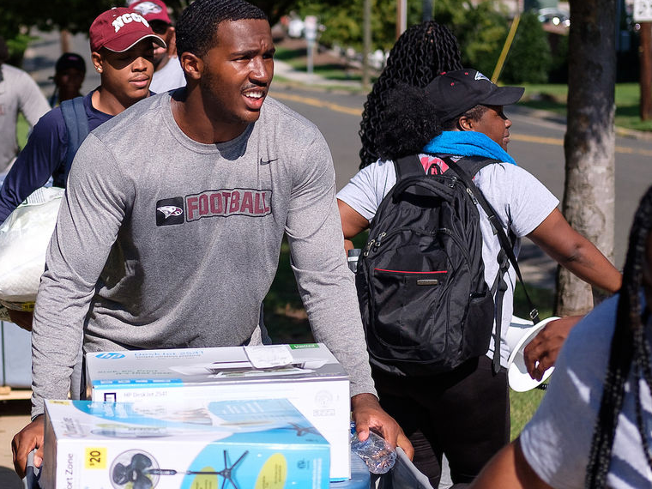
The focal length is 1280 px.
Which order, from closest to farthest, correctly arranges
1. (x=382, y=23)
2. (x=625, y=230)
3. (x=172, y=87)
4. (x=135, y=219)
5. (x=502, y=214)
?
1. (x=135, y=219)
2. (x=502, y=214)
3. (x=172, y=87)
4. (x=625, y=230)
5. (x=382, y=23)

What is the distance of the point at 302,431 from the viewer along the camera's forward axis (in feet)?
7.84

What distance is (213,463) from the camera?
2.29 meters

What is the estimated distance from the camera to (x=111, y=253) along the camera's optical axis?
130 inches

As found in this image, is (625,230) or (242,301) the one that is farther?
(625,230)

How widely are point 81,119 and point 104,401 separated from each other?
2115mm

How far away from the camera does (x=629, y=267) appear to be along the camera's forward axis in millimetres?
2007

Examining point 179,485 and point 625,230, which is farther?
point 625,230

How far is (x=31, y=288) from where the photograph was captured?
3.62m

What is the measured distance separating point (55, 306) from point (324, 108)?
96.2ft

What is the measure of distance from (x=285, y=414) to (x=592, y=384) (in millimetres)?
675

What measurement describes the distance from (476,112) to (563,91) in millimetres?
34651

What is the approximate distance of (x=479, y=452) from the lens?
12.6ft

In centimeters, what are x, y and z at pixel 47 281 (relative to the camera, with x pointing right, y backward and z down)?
(-68, -310, 9)

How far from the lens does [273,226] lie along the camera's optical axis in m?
3.25

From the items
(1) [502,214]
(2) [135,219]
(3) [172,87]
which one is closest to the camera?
(2) [135,219]

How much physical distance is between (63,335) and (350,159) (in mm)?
16416

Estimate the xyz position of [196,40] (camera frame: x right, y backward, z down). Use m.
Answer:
(-0.32, -3.12, -0.50)

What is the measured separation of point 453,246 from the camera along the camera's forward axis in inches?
139

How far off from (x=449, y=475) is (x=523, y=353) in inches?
34.5

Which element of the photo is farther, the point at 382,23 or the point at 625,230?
the point at 382,23

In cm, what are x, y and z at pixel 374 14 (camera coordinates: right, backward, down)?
(168, -4454, -800)

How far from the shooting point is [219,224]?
317 centimetres
